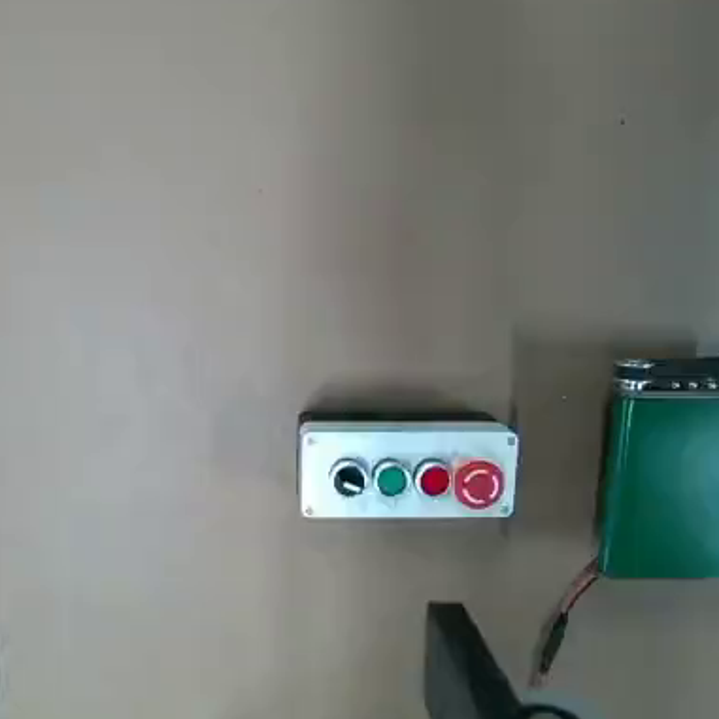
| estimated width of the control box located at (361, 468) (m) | 0.076 |
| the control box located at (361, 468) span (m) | 0.171 |
